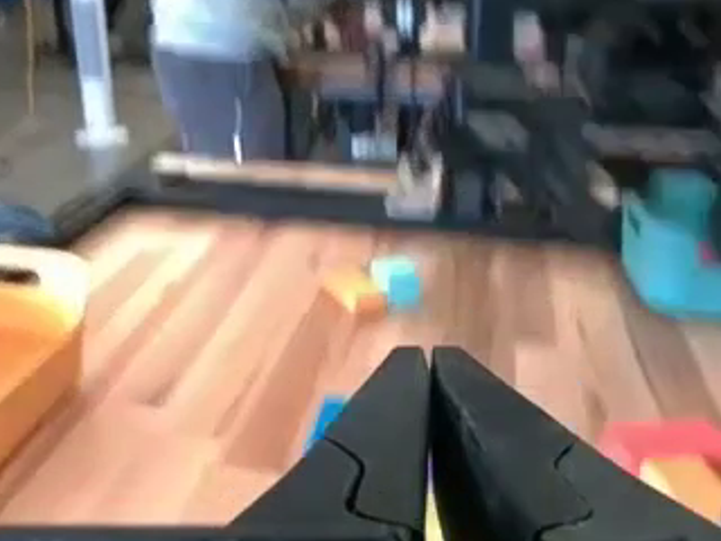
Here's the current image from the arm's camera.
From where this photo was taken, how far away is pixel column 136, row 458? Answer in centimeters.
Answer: 42.2 cm
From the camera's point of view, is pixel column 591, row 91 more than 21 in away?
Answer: no
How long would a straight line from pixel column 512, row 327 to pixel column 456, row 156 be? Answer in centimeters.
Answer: 22.8 cm
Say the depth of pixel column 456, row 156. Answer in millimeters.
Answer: 733 mm
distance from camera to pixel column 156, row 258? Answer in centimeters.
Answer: 67.8 cm
